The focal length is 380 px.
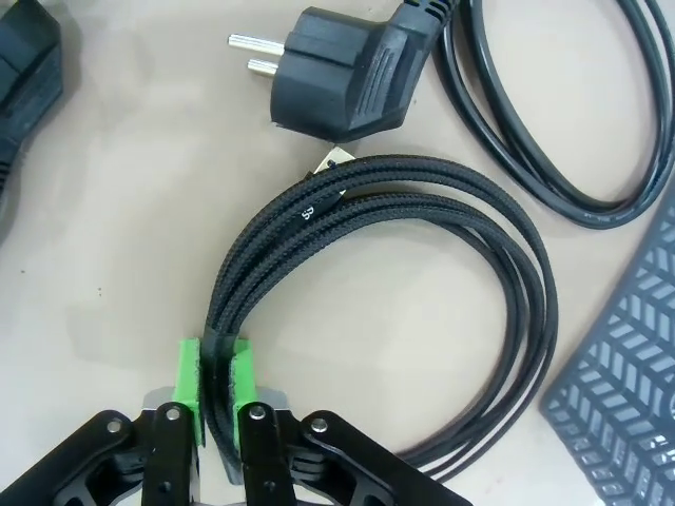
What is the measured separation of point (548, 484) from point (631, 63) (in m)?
0.32

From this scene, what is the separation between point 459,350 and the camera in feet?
0.55

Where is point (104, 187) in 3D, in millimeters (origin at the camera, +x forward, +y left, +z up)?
(113, 80, 25)

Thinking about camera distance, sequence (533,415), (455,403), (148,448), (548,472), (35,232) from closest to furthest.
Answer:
(148,448) → (35,232) → (455,403) → (533,415) → (548,472)

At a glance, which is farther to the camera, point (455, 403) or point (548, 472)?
point (548, 472)

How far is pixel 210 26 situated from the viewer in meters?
0.10

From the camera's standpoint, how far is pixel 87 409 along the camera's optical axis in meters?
0.15

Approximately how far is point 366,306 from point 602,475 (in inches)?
6.35

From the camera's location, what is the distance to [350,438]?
0.301 feet

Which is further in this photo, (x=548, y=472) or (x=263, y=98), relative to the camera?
(x=548, y=472)

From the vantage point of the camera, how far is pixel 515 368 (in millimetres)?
183

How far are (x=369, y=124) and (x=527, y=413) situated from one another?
0.20 metres

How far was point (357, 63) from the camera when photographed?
3.35 inches

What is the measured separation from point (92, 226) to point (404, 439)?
17.7 centimetres

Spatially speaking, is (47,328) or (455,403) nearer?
(47,328)

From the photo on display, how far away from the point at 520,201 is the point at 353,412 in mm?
121

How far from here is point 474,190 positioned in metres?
0.14

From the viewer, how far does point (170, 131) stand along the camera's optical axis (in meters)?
0.11

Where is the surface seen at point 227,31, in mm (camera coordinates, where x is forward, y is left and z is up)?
(102, 35, 73)

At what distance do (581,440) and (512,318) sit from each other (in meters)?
0.09

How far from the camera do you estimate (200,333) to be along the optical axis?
0.14 meters

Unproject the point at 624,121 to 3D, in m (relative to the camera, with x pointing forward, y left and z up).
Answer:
(0.136, -0.137, 0.066)

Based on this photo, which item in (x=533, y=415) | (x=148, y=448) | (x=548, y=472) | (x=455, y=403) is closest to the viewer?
(x=148, y=448)
